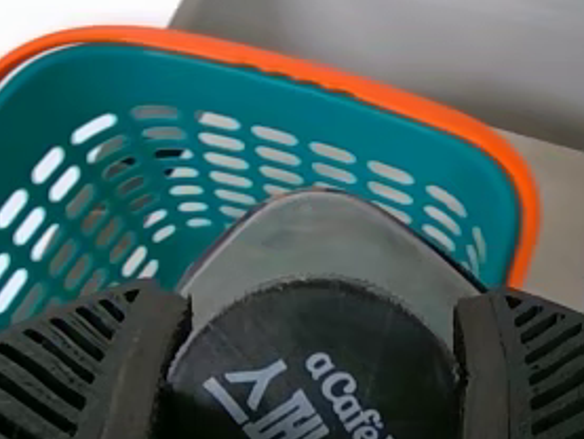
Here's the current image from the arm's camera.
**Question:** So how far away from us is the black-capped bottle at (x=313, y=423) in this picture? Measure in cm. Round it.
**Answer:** It's roughly 10 centimetres from the lens.

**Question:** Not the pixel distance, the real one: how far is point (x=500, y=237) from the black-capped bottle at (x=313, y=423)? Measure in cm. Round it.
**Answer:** Around 27 centimetres.

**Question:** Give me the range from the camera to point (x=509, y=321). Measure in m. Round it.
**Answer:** Its depth is about 0.11 metres.

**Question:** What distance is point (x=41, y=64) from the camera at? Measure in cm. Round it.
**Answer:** About 42 centimetres.

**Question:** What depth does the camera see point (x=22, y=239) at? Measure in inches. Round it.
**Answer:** 17 inches from the camera.

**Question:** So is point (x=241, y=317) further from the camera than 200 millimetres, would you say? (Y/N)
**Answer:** N

